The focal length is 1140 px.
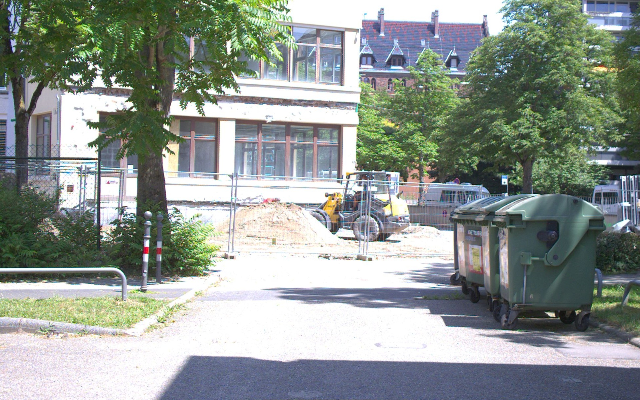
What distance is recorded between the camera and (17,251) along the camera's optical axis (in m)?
17.1

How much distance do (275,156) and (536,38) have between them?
14565 millimetres

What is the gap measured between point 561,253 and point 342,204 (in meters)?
29.2

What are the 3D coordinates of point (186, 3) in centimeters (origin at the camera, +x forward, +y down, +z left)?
(1638, -274, 188)

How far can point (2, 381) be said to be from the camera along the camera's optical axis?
8.30 metres

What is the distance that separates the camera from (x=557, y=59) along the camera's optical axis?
5961 cm

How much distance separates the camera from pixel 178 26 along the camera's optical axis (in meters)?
16.6

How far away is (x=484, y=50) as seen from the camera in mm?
61569

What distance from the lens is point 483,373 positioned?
30.1ft

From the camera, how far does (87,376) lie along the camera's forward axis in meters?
8.67

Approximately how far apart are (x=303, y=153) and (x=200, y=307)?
4169cm

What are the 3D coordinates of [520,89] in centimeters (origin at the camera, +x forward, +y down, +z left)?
(6024, -558, -1068)

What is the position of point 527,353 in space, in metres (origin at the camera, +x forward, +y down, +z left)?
(10.58, 1.45, -1.94)

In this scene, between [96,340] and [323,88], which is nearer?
[96,340]

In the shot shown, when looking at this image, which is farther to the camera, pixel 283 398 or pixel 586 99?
pixel 586 99

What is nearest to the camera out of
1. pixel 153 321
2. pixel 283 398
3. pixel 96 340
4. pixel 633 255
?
pixel 283 398

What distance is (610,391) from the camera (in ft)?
28.2

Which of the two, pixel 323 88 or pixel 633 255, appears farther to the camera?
pixel 323 88

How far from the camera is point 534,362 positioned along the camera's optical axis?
9992mm

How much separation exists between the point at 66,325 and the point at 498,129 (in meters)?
48.4

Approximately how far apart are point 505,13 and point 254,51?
4599cm

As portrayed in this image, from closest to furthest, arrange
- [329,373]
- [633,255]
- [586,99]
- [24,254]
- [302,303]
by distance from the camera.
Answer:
[329,373]
[302,303]
[24,254]
[633,255]
[586,99]

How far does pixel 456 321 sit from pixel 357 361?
3792 millimetres
